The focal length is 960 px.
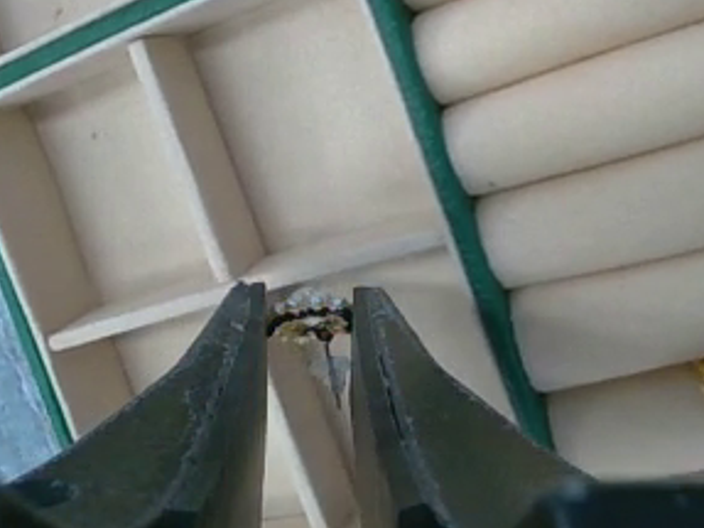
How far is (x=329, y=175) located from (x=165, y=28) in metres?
0.038

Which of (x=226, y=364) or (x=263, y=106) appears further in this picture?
(x=263, y=106)

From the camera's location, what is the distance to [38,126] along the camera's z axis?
18.5 centimetres

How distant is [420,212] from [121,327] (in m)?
0.058

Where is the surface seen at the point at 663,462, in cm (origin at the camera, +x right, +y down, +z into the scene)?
(4.6, 2.9, 14.7)

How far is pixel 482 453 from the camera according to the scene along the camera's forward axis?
0.088 meters

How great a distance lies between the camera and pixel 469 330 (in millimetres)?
161

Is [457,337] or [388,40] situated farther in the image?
[457,337]

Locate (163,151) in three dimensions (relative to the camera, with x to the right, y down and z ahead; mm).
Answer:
(-36, -21, 178)

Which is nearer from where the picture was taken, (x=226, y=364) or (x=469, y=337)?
(x=226, y=364)

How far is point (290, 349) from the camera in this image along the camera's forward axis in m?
0.169

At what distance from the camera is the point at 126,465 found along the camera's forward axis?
85mm

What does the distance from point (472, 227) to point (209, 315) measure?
55 millimetres

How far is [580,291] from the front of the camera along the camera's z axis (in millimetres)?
145

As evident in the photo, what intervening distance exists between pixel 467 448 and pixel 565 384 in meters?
0.063

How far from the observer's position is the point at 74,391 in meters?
0.181

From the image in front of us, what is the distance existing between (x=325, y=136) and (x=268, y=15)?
0.023 m

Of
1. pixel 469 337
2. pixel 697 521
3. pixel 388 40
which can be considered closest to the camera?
pixel 697 521

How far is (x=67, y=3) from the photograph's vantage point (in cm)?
17.7

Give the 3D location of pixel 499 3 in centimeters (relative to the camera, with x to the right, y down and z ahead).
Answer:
(2.1, -3.8, 13.8)

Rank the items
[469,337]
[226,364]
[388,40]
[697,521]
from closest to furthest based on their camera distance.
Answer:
1. [697,521]
2. [226,364]
3. [388,40]
4. [469,337]

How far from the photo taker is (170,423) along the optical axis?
96mm
